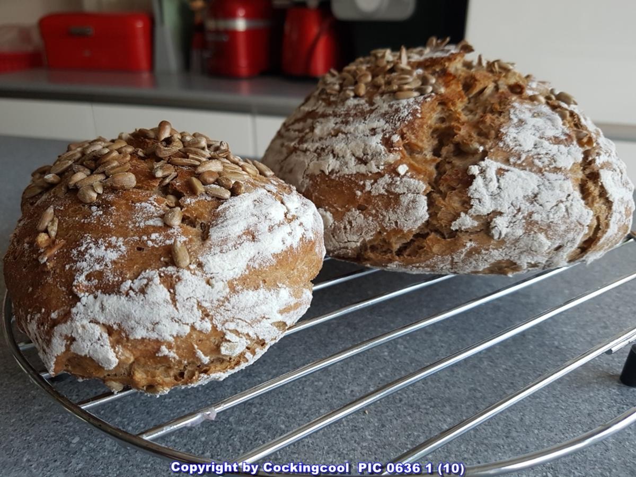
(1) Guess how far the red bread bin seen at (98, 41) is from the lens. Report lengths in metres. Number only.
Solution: 2.50
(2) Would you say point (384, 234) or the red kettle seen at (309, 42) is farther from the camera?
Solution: red kettle seen at (309, 42)
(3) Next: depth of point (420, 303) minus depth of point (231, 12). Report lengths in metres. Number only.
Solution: -1.07
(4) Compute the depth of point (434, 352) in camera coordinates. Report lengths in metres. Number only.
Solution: 1.09
